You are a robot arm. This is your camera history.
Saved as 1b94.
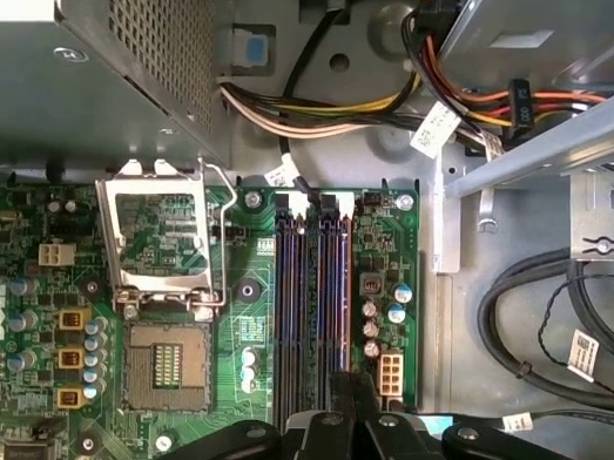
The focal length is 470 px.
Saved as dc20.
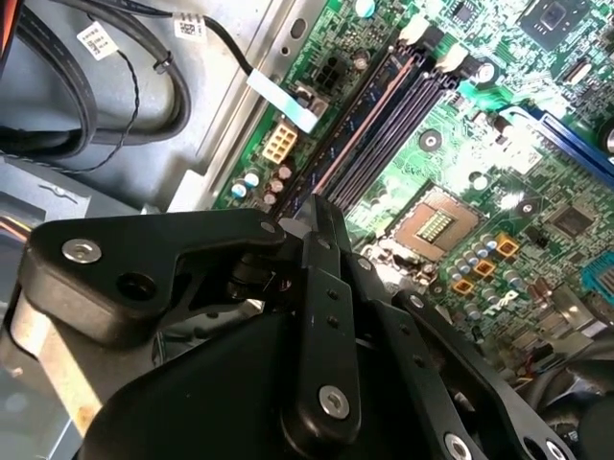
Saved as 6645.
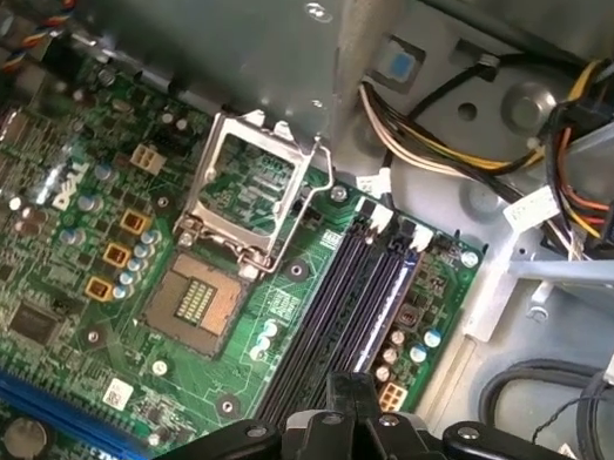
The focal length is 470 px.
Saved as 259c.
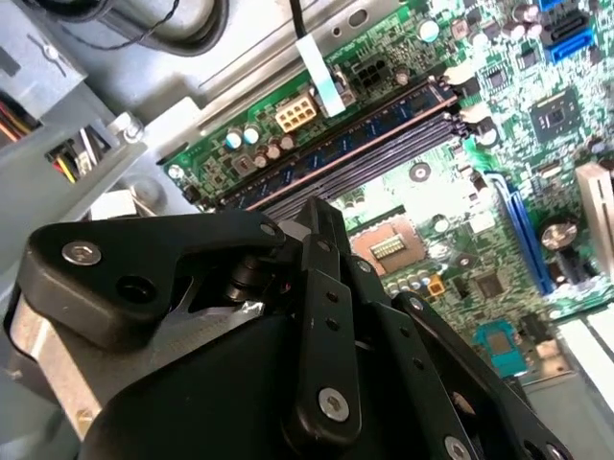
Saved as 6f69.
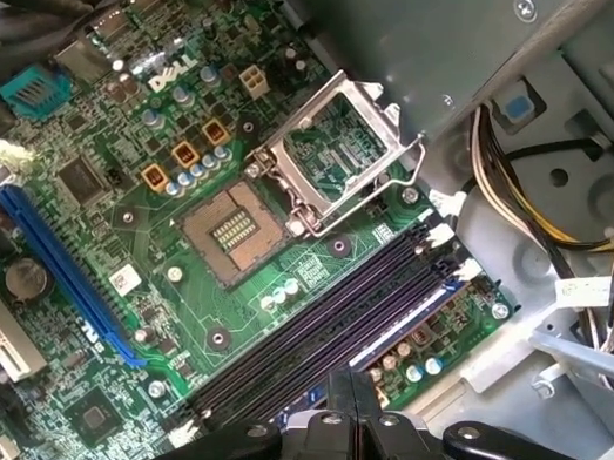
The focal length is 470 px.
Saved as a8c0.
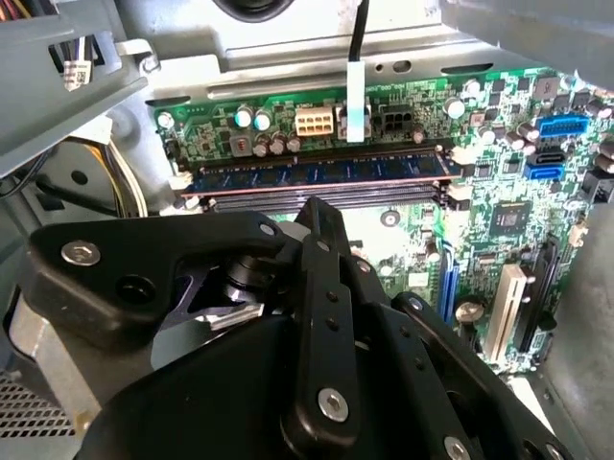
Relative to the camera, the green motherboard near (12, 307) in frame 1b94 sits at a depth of 22.3 cm.
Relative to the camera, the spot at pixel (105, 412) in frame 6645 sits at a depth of 22.7 cm.
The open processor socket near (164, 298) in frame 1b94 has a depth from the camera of 21.4 cm.
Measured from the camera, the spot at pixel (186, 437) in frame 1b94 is 21.9 cm away.
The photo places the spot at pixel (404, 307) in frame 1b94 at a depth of 21.9 cm.
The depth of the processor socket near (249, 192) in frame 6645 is 23.3 cm.
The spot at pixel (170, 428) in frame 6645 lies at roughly 22.5 cm from the camera.
